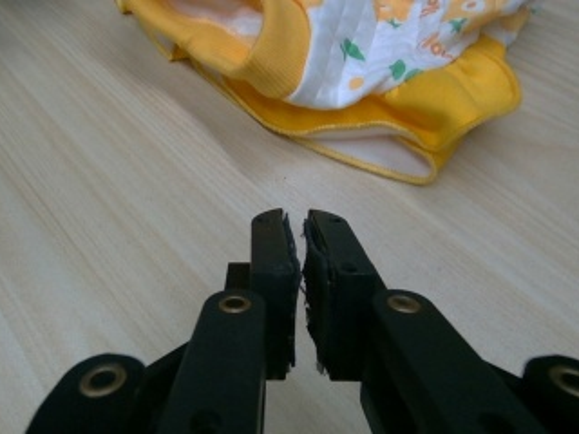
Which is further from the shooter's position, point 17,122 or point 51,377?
point 17,122

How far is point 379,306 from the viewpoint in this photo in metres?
0.07

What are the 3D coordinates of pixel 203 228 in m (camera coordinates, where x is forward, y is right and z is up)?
(0.161, -0.036, -0.005)

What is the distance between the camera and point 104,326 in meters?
0.14

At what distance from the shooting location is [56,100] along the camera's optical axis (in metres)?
0.20

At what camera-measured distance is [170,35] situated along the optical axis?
0.584ft

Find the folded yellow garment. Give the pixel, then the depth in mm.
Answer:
[350, 62], 176 mm

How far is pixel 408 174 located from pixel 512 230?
0.05 metres

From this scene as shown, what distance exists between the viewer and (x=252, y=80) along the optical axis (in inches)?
6.45

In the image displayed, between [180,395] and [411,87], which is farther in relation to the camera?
[411,87]

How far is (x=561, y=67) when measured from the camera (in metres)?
0.21

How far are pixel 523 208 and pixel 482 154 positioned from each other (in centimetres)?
3.0

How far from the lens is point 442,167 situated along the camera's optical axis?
177mm

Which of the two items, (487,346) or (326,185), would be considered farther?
(326,185)

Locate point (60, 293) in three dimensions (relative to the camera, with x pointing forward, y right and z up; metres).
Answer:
(0.147, -0.089, -0.030)

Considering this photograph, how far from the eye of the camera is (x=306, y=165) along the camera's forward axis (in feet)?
0.58

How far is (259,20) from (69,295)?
0.469 ft

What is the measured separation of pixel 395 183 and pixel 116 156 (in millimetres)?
127
